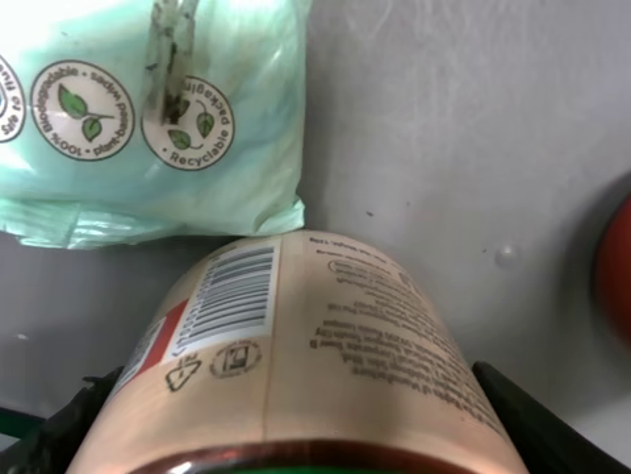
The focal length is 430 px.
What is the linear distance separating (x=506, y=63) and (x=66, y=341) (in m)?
0.118

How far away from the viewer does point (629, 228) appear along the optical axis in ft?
0.297

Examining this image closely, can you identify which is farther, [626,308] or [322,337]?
[626,308]

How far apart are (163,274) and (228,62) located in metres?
0.054

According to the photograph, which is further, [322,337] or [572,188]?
[572,188]

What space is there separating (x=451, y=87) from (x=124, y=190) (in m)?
0.066

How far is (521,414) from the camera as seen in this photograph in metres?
0.071

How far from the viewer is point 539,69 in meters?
0.087

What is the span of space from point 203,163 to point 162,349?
0.104 feet

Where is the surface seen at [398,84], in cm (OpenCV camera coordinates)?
(1.7, -3.1, 8.7)

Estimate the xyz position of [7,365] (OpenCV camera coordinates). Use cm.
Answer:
(-7.6, 3.2, 10.4)

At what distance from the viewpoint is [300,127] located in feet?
0.251

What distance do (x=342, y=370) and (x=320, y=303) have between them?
1.4 cm

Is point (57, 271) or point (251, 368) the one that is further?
point (57, 271)

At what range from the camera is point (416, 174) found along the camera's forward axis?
9.3cm

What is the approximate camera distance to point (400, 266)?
0.098 m

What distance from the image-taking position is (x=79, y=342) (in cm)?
10.3

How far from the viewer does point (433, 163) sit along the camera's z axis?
0.304 feet

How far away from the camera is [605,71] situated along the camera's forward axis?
0.290ft

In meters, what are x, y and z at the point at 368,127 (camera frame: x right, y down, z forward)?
(0.011, -0.023, 0.090)

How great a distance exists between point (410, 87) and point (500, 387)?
0.199 feet
